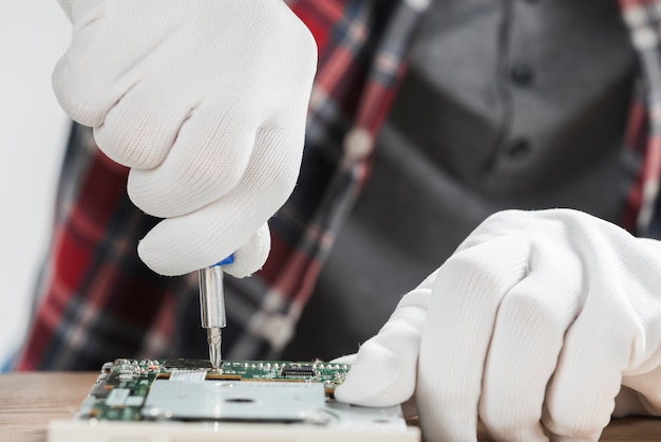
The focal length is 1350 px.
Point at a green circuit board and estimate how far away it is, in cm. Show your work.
Location: (143, 373)
Opposite edges: (88, 394), (347, 365)
Size in the image = √((347 - 88)² + (394 - 365)²) = 261 px
Physical size ≈ 8.7 cm
Distance from the camera = focal length · physical size / size in the image = 1350 · 8.7 / 261 = 45.0 cm
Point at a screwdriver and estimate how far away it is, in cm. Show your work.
Location: (213, 307)
Opposite edges: (213, 264), (213, 368)
Size in the image = 368 - 264 = 104 px
Physical size ≈ 3.6 cm
Distance from the camera = focal length · physical size / size in the image = 1350 · 3.6 / 104 = 46.7 cm
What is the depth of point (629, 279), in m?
0.45
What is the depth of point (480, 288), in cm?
42.0
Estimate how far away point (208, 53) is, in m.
0.48
